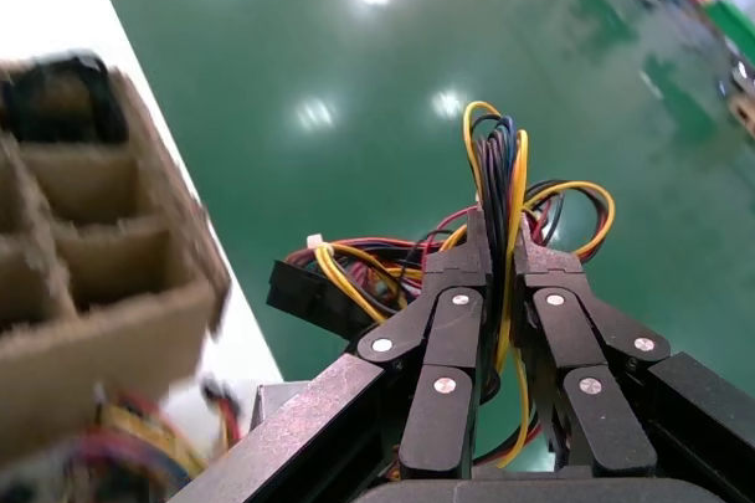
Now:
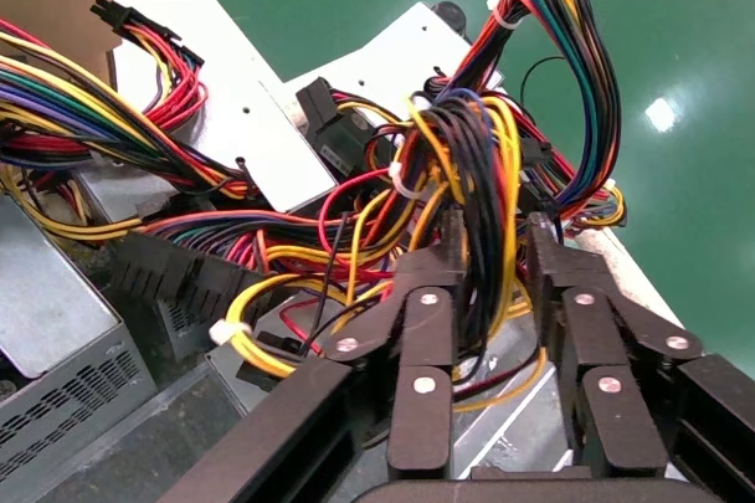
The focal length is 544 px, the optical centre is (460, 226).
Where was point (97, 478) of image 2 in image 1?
out of view
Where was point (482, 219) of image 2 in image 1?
moved
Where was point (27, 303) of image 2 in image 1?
out of view
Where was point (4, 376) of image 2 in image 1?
out of view
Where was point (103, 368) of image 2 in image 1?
out of view
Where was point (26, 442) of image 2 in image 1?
out of view
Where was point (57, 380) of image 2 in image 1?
out of view
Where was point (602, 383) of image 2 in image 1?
on the gripper
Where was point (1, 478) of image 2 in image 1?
out of view
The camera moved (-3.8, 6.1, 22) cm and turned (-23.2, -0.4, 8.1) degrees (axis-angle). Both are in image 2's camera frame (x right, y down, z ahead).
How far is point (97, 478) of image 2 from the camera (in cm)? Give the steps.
Same point in image 1: out of view, so can't triangulate
Depth: about 30.7 cm
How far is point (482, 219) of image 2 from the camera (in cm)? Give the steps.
Same point in image 1: it moved, so can't triangulate
Depth: about 15.1 cm
